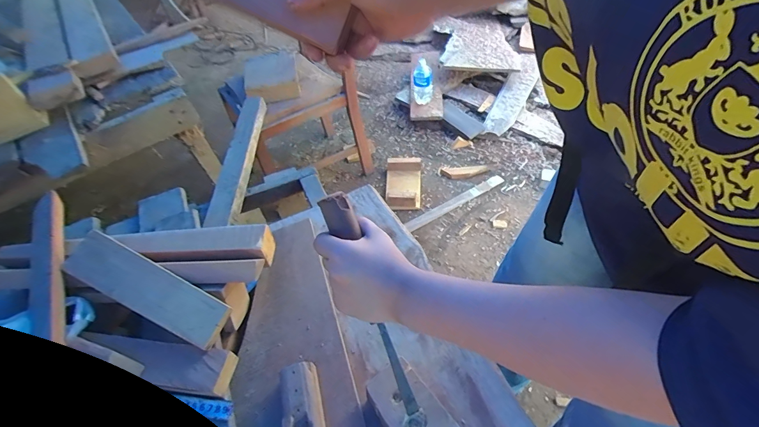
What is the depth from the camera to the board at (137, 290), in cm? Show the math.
Edges: (75, 247), (220, 331)
Actual size parallel to the image plane: about 21.4 cm
Size in the image = sqrt((220 - 75)^2 + (331 - 247)^2) = 168 px
Focal length: about 360 px
Distance from the camera = focal length * actual size / size in the image = 360 * 21.4 / 168 = 45.9 cm
